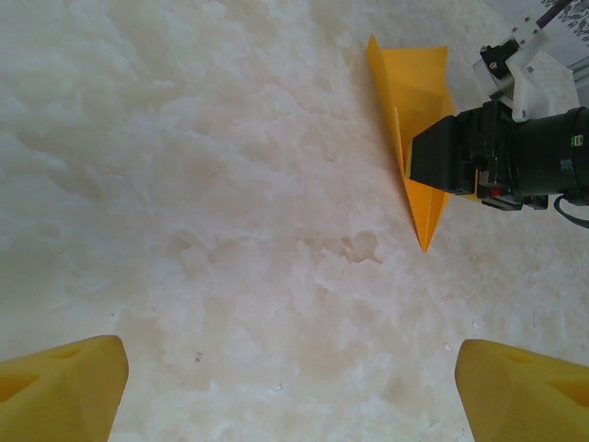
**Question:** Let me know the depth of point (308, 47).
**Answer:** About 320 mm.

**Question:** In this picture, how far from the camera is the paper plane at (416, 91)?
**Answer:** About 357 mm.

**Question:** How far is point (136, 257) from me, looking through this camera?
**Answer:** About 204 mm.

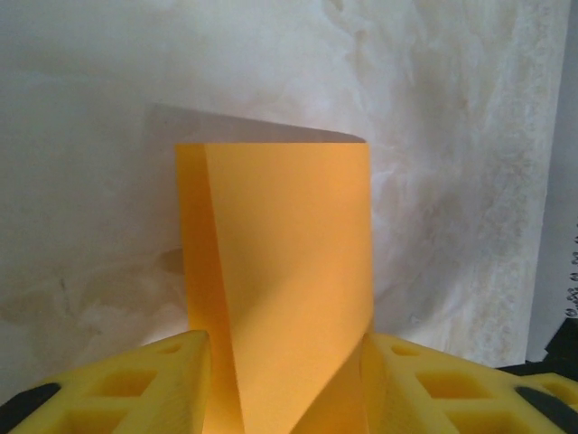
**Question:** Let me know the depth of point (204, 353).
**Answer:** About 88 mm.

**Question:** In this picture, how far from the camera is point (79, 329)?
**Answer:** About 85 mm.

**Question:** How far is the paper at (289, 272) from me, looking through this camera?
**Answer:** About 112 mm.

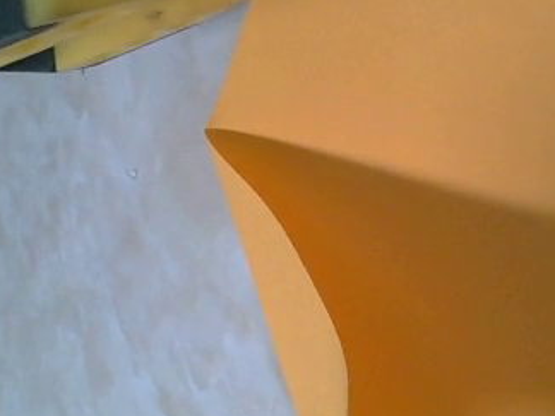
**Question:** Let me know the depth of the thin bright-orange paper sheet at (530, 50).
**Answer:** About 121 mm.

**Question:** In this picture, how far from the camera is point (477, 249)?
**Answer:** About 128 mm.

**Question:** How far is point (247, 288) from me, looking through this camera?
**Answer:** About 188 mm.

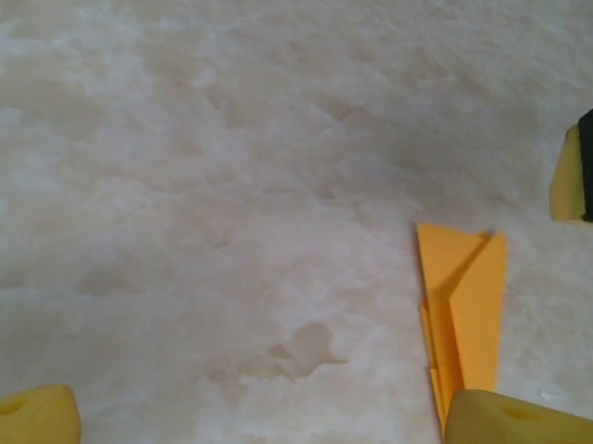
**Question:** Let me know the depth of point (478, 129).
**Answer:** About 428 mm.

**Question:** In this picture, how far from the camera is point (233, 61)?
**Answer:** About 362 mm.

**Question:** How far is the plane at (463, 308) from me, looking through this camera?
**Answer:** About 296 mm.

